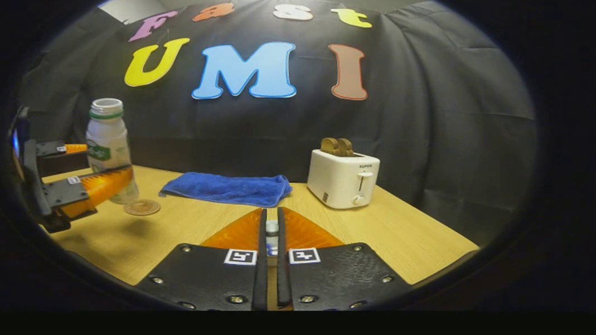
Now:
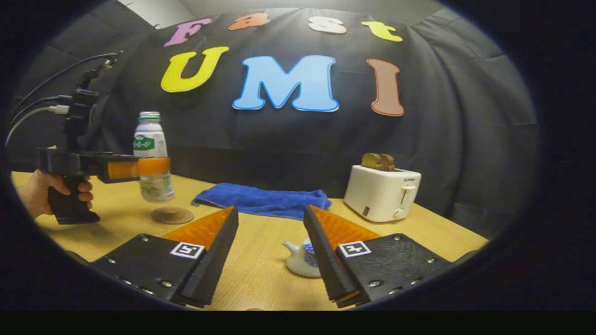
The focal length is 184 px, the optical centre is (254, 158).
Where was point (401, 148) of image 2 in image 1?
[364, 132]
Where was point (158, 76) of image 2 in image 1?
[121, 71]
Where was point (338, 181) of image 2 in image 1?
[301, 165]
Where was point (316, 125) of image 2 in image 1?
[274, 111]
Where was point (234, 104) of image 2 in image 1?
[193, 94]
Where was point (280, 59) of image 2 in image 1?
[239, 47]
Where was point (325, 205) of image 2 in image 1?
[284, 191]
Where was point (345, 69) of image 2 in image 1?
[306, 55]
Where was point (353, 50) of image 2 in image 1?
[316, 36]
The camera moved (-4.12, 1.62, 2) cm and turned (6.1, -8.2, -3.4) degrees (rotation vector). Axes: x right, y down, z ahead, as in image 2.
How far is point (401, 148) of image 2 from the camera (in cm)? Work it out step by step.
In image 1: (364, 132)
Lens distortion: too large to triangulate
Estimated depth ~ 49.8 cm
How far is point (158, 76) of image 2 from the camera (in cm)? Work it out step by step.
In image 1: (121, 71)
Lens distortion: too large to triangulate
Estimated depth ~ 73.4 cm
